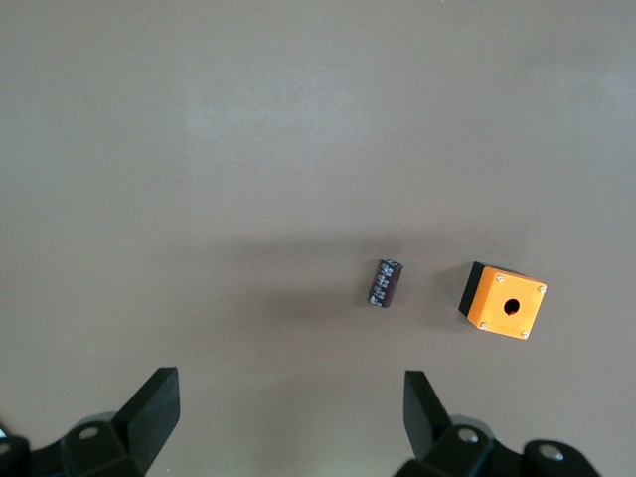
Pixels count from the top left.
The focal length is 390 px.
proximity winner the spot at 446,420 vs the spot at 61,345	the spot at 446,420
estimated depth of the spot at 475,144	51.5 centimeters
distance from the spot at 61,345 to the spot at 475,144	64.0 centimeters
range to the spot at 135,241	51.8 centimeters
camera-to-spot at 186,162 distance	50.1 centimeters
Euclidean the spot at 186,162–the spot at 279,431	41.7 centimeters
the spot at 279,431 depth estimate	58.3 centimeters
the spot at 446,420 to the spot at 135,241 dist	49.8 centimeters
